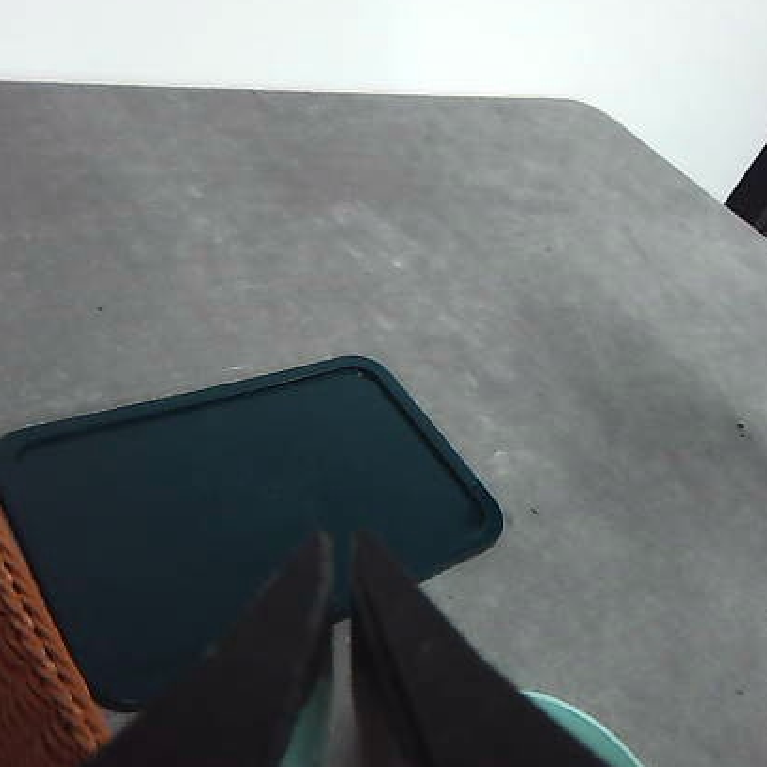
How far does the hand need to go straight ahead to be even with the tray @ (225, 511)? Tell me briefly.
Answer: Estimated 304 mm.
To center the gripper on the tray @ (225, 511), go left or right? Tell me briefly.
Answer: Left for the tray @ (225, 511).
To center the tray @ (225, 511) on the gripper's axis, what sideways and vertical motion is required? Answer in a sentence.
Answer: Go 65 mm left and 176 mm down.
